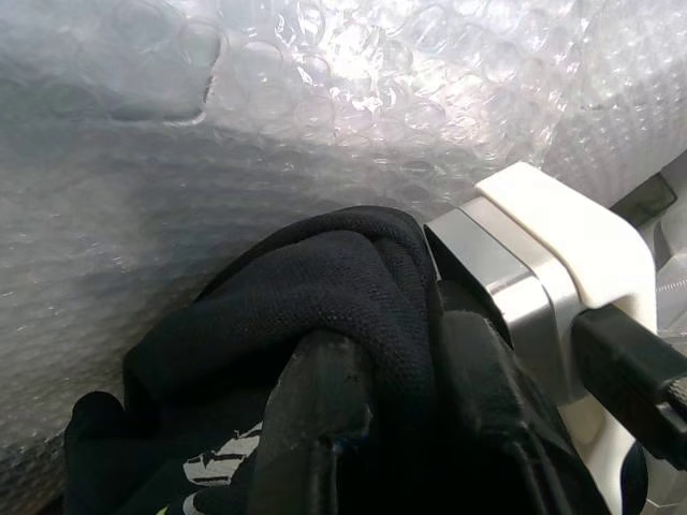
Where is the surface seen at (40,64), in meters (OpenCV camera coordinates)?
(-0.056, -0.035, 0.079)

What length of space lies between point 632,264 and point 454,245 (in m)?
0.035

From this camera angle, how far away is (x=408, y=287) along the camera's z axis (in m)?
0.091

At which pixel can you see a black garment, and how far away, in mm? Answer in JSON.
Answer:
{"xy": [323, 291], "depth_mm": 77}

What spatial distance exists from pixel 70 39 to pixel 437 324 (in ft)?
0.278

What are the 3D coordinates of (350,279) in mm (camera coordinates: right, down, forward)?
(1, 4, 80)

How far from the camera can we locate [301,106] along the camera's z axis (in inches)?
4.19

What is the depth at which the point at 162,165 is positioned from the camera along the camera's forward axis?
0.102 meters

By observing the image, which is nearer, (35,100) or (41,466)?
(35,100)

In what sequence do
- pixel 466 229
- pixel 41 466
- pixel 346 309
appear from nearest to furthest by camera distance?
1. pixel 346 309
2. pixel 466 229
3. pixel 41 466

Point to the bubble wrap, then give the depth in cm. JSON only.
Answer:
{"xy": [323, 98], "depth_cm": 10.7}

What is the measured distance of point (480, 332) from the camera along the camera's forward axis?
0.073m

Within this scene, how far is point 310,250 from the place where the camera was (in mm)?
89

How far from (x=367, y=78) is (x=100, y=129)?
6.2 centimetres

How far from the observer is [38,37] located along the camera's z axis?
7.7cm

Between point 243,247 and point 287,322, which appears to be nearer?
point 287,322

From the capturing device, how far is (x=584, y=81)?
0.472ft

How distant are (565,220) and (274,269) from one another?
62 millimetres

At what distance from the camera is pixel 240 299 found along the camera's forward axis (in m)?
0.091
